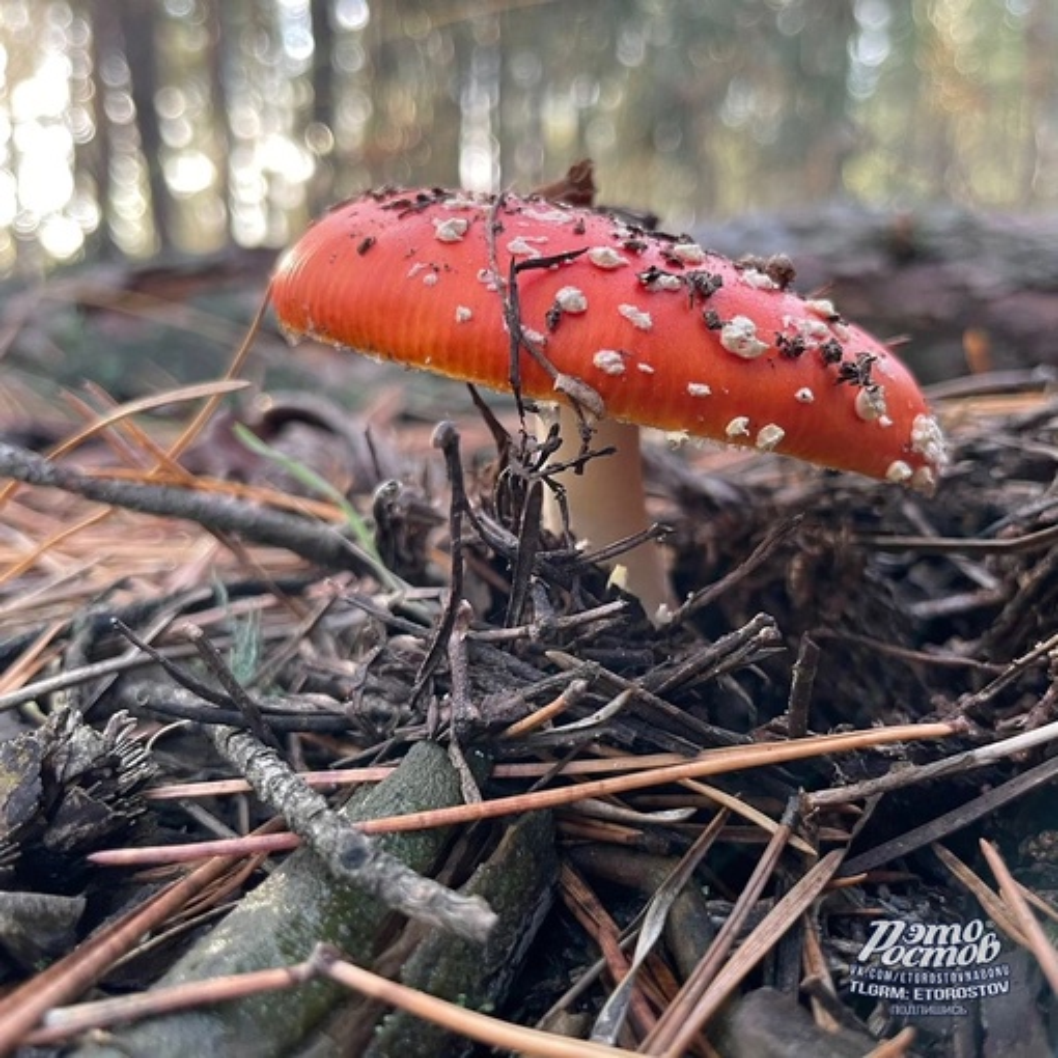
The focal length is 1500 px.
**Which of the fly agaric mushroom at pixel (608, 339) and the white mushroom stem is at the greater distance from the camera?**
the white mushroom stem

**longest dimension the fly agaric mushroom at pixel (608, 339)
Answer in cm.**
roughly 9.1 centimeters

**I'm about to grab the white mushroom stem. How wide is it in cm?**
roughly 1.6 centimeters

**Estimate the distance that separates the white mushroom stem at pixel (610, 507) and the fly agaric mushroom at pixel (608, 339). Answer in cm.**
roughly 5.3 centimeters

